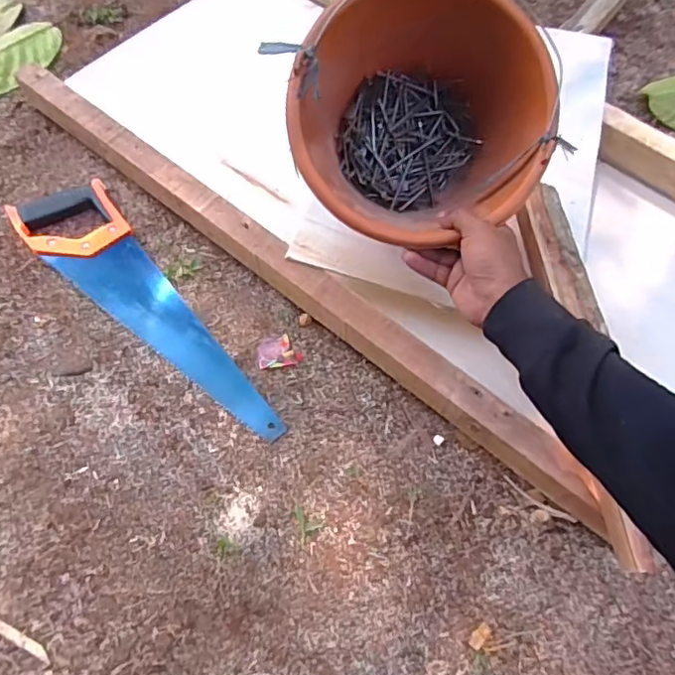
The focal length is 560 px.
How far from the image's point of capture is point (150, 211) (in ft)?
2.529

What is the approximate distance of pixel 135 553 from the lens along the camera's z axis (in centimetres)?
59.4

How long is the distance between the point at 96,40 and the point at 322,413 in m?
0.723

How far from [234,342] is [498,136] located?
383 mm

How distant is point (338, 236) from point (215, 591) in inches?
15.89

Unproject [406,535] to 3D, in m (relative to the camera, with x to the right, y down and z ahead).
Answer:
(0.072, 0.203, 0.592)

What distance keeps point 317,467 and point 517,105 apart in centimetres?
43.0

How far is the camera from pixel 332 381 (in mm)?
667

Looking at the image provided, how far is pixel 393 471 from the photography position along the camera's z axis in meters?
0.620

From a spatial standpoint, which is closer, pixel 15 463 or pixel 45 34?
pixel 15 463

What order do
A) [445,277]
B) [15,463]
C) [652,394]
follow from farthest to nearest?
[15,463], [445,277], [652,394]

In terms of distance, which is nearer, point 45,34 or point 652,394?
point 652,394

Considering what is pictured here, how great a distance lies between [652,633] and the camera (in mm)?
562

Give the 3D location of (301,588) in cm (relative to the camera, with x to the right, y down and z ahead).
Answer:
(-3.5, 24.8, 57.9)

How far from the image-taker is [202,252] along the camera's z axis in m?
0.738

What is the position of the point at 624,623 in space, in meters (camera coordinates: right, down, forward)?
(0.285, 0.281, 0.564)

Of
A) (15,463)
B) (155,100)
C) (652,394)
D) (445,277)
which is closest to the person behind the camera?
(652,394)

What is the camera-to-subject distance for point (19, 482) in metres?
0.619

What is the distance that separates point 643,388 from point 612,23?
0.805 metres

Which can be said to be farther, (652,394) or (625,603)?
(625,603)

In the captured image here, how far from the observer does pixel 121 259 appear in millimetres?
730

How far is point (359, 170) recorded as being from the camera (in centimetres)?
63.0

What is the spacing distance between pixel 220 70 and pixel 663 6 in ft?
2.514
